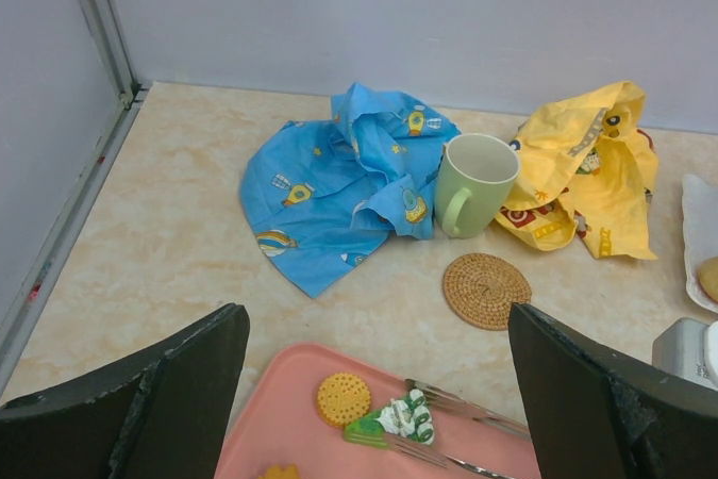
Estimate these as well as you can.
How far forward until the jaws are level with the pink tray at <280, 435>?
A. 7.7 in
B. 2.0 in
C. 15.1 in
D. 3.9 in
B
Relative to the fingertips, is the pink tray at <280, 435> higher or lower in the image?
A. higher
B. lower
B
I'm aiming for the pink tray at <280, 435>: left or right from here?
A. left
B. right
A
